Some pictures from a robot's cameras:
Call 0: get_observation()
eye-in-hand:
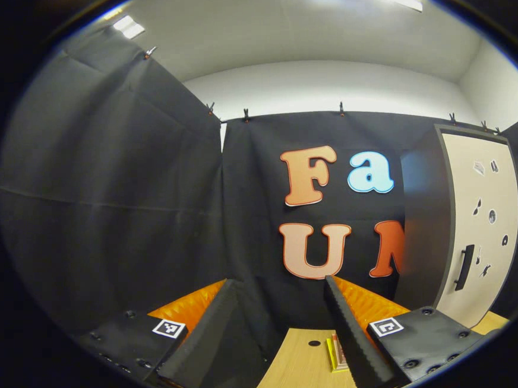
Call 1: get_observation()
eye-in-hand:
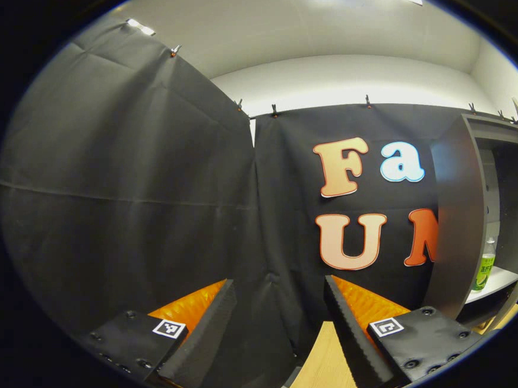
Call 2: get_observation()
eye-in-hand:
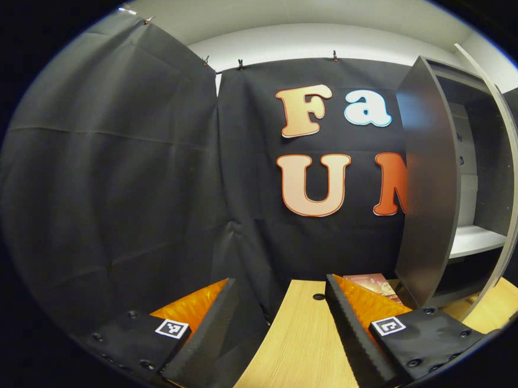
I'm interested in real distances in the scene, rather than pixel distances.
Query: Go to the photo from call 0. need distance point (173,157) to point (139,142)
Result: 18.1 centimetres
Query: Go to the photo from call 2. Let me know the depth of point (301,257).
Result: 87.7 centimetres
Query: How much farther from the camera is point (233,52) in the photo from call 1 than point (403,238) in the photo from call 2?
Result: 110.8 centimetres
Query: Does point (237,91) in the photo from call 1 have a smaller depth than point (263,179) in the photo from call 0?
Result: no
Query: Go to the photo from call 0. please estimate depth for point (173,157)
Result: 67.3 centimetres
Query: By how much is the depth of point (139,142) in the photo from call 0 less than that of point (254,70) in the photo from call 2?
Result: 41.8 centimetres
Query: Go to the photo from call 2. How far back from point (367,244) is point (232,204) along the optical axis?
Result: 19.1 centimetres
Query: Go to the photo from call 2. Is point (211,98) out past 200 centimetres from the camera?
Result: no
